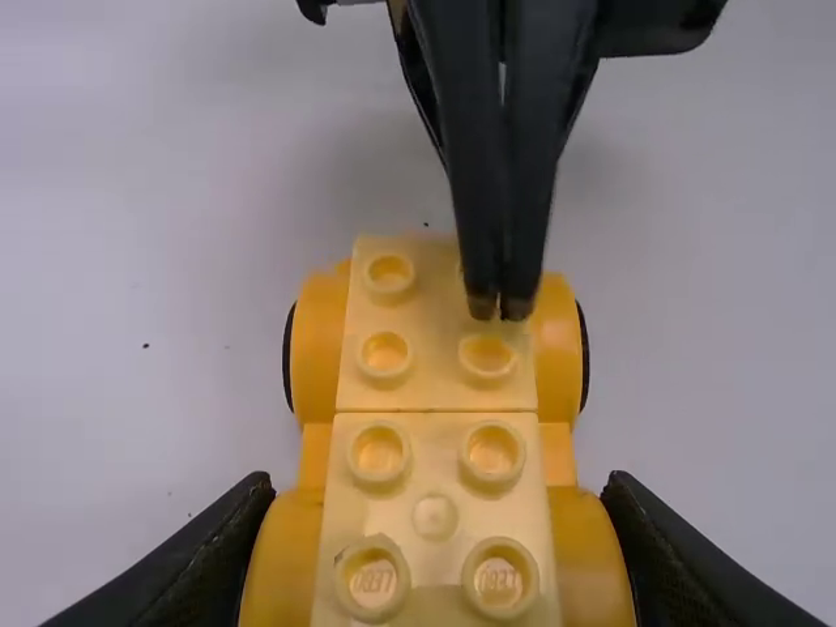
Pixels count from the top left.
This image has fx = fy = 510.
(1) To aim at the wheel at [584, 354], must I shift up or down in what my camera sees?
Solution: up
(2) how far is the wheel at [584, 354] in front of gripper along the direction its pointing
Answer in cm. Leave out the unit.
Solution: 1.5
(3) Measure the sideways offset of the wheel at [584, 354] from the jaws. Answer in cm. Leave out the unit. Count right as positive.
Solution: 2.9
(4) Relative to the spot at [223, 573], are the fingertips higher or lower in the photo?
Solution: higher
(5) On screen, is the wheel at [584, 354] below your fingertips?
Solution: no
